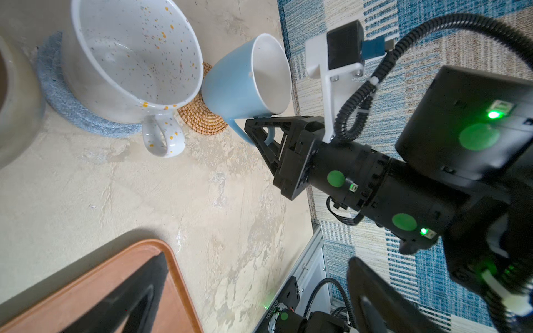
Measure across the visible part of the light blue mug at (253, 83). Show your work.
Physical size: about 10.9 cm
Endpoints: (221, 116), (284, 52)
Apparent size = sqrt((284 - 221)^2 + (116 - 52)^2) = 90 px
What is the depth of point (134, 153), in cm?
21.7
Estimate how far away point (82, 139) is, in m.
0.182
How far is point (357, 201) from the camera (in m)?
0.162
